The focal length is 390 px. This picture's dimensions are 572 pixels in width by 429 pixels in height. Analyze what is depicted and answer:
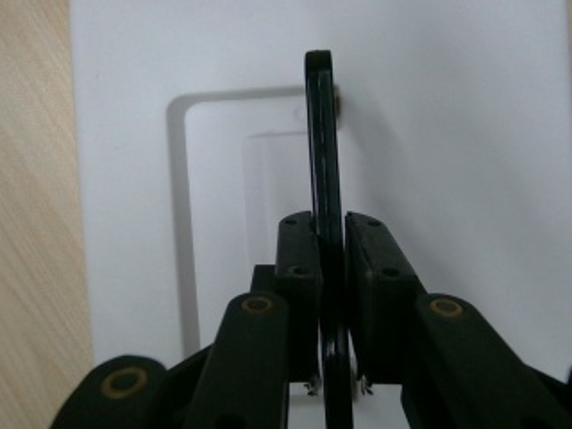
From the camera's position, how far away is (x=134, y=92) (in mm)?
148

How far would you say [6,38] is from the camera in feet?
0.519

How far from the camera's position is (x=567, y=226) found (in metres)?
0.161

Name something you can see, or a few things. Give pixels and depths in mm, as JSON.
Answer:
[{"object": "thin black handle", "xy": [320, 152], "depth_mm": 90}]

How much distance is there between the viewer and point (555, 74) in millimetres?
159

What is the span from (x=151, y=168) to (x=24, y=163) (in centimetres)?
5.7

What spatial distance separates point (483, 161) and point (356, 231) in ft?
0.321

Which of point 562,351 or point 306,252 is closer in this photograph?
point 306,252

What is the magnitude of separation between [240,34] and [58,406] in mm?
169

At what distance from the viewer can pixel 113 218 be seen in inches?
5.94

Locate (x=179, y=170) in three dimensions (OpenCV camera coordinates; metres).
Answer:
(-0.041, -0.017, 0.151)

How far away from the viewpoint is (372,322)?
74 millimetres

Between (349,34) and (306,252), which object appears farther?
(349,34)

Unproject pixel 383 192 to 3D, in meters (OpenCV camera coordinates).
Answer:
(0.040, -0.009, 0.161)

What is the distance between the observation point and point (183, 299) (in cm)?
15.8

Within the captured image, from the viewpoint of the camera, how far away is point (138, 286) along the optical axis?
0.154 metres

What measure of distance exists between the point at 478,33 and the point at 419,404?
0.153m
